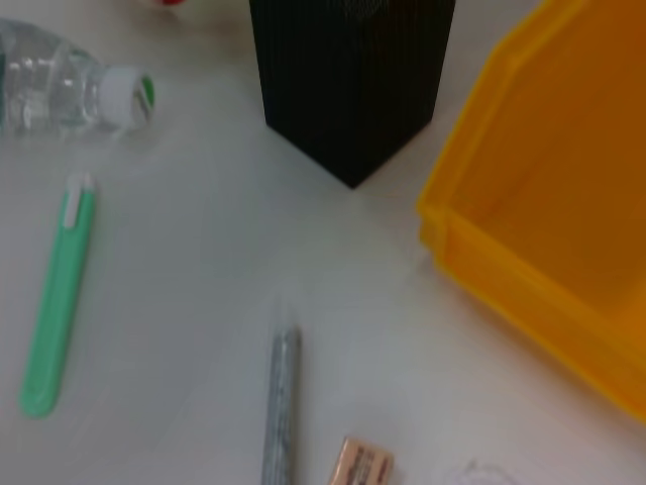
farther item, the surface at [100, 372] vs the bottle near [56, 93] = bottle near [56, 93]
